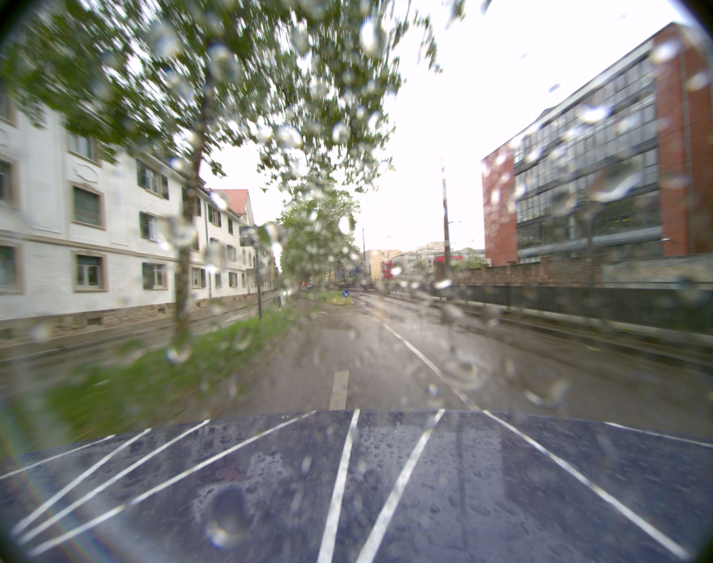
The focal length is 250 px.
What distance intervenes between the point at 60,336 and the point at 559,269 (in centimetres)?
2677

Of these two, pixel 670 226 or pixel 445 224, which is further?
pixel 670 226

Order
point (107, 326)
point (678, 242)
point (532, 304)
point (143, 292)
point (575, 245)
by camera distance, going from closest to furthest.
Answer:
point (532, 304)
point (107, 326)
point (143, 292)
point (678, 242)
point (575, 245)

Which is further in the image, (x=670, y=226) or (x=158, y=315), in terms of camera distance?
(x=670, y=226)

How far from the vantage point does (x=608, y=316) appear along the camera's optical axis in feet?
18.1

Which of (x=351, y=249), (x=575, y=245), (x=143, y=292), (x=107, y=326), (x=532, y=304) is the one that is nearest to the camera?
(x=532, y=304)

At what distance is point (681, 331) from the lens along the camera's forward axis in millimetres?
4302

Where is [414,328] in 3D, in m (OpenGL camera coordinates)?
(2.04, -1.61, -9.08)

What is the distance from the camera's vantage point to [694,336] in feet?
13.6

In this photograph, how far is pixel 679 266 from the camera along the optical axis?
10.9 metres

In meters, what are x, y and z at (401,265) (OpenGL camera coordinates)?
(10.49, 4.47, -60.08)

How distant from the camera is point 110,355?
1195 cm

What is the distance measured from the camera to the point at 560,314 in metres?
6.72

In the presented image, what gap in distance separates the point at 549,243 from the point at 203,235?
33.4m

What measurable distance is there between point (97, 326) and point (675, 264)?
2627 centimetres

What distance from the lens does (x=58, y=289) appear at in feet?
32.9

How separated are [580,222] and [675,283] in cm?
1467

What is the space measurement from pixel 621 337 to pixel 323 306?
16529mm

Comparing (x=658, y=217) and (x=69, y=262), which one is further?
(x=658, y=217)

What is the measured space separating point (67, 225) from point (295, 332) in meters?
10.5

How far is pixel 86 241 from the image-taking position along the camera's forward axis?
36.6 ft

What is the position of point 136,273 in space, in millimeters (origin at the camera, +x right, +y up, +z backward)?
(-12352, 586, -13987)

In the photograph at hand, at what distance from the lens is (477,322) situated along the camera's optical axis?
9468 mm
